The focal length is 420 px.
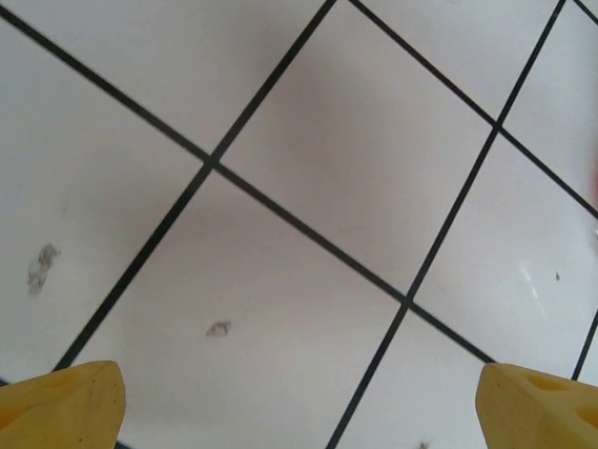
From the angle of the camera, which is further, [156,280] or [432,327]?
[432,327]

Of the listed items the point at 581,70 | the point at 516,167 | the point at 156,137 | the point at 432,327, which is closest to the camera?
the point at 156,137

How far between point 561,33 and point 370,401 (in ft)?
0.71

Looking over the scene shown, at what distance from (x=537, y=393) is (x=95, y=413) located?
84 mm

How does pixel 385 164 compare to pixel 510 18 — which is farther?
pixel 510 18

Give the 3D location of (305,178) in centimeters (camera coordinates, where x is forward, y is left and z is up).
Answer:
(17.0, -0.3, 1.9)

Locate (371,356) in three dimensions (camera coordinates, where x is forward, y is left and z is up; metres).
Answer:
(0.169, -0.030, -0.054)

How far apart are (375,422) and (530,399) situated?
105 mm

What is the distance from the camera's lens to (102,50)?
0.494 ft

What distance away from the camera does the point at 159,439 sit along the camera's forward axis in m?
0.14

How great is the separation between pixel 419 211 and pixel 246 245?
7.9 centimetres

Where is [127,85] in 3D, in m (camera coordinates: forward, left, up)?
(0.152, 0.063, 0.051)

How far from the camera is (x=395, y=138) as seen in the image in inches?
7.31

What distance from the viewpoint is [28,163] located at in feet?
0.45

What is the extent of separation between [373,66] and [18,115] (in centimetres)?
14.1

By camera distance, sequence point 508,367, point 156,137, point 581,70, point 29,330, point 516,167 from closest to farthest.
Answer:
point 508,367
point 29,330
point 156,137
point 516,167
point 581,70

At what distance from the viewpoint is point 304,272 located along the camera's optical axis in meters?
0.17

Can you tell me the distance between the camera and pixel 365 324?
17.0 cm

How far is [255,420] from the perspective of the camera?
0.15 meters

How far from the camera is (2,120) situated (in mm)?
138

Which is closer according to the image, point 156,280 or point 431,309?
point 156,280

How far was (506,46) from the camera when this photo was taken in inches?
8.40
